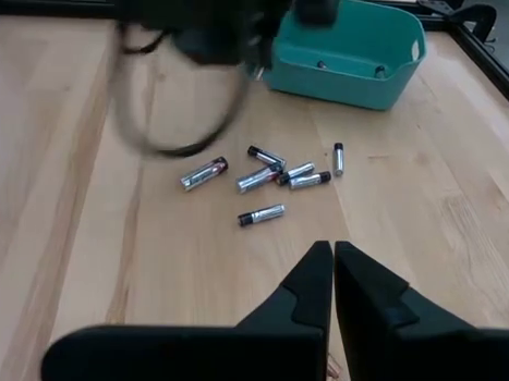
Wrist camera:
Question: To get my fingers lined up with the silver battery @ (262, 176), which way and how far do I move sideways (centimeters)?
Answer: 4.9 centimetres left

Question: How far ahead of the fingertips is the silver battery @ (262, 176), measured along the gripper's pointing direction (centimeters)?
Answer: 23.6 centimetres

